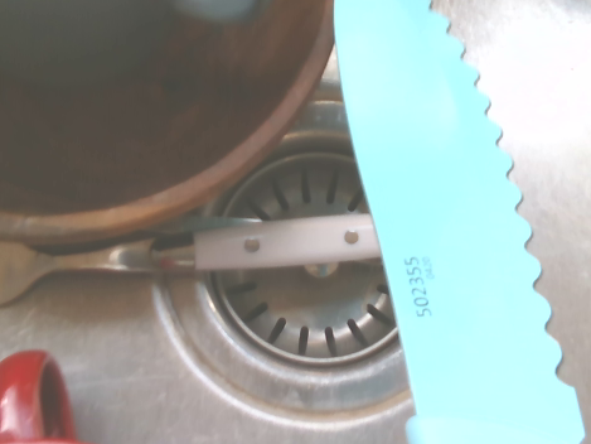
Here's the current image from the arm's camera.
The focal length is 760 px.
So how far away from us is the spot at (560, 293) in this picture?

10.9 in

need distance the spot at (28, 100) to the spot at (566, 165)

7.8 in

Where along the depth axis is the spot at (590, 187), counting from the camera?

11.3 in

